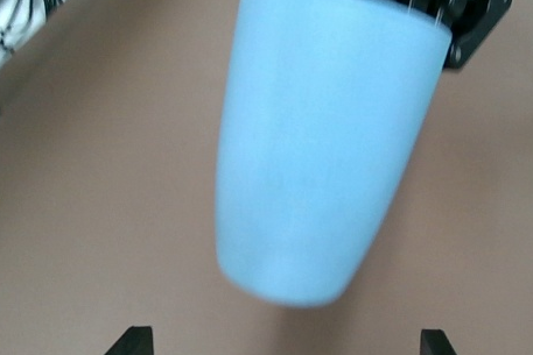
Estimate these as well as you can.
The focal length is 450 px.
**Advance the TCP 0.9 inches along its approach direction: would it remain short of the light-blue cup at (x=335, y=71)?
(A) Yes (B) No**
A

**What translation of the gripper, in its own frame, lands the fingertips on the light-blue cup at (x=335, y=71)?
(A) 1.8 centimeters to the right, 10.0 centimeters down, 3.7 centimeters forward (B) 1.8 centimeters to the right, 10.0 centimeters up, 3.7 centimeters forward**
B

